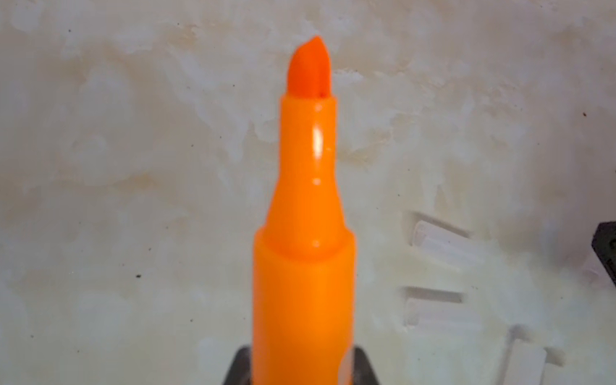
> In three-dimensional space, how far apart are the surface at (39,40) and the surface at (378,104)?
~17.7 centimeters
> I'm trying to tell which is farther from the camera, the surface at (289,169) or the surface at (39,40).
My answer is the surface at (39,40).
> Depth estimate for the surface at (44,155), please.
21.4 centimeters from the camera.
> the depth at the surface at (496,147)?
The depth is 29.6 centimeters.
